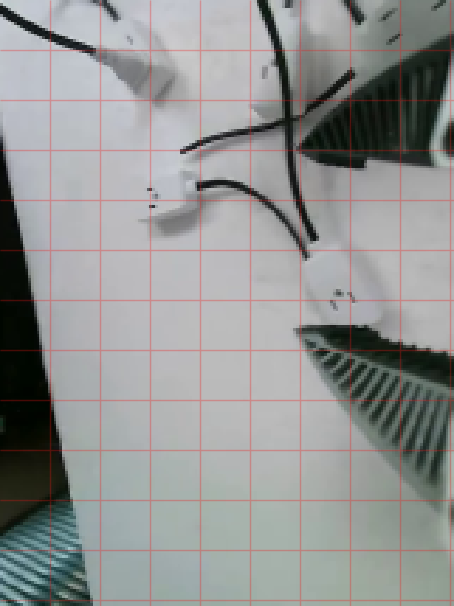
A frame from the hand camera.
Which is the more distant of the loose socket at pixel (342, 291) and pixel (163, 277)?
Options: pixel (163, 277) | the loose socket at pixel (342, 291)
pixel (163, 277)
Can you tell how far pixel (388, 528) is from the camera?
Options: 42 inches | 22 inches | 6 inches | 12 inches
12 inches
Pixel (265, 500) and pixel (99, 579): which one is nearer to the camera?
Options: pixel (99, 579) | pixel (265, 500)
pixel (265, 500)
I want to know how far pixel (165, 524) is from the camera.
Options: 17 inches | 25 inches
17 inches
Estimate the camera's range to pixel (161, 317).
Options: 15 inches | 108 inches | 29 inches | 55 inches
15 inches
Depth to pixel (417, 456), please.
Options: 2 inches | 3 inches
3 inches
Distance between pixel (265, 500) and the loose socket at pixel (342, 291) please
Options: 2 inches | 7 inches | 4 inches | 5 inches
7 inches
